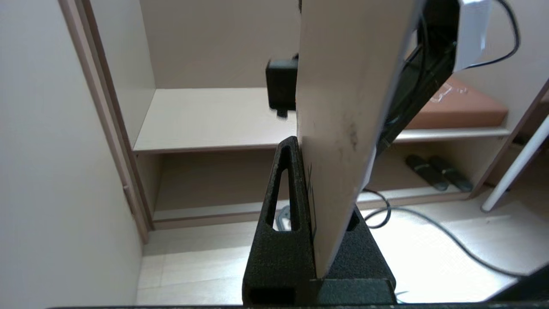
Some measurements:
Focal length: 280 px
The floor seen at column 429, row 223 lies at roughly 121.6 cm from the camera.
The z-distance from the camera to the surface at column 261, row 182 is 143.2 cm.
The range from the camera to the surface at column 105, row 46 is 67.8 cm.
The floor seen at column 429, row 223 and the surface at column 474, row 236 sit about 19.1 cm from each other.
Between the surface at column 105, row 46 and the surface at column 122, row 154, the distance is 30.2 cm.
